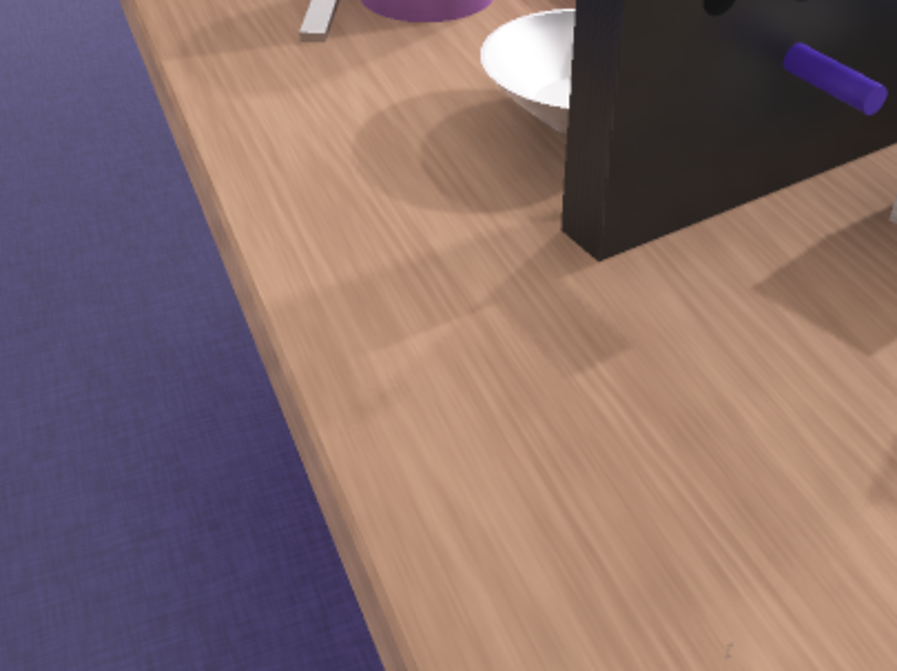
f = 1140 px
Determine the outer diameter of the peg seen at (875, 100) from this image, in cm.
1.0 cm

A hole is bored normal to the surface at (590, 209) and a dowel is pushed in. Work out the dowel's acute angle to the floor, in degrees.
0 deg

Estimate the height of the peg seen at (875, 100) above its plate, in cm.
3.4 cm

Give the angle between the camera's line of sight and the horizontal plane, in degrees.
41 deg

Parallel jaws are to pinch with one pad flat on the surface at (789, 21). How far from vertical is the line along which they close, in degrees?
90 deg

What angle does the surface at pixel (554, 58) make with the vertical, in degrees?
46 deg

